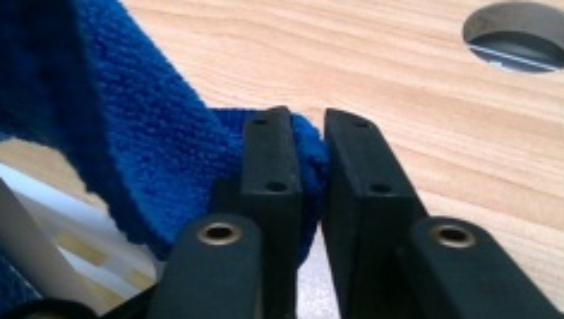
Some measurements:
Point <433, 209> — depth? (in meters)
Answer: 0.177
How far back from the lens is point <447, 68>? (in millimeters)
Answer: 218
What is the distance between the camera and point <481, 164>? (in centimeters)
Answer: 18.6
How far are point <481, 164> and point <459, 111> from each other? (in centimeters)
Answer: 2.6
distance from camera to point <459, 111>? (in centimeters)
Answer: 20.3
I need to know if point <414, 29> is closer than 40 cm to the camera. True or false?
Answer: True
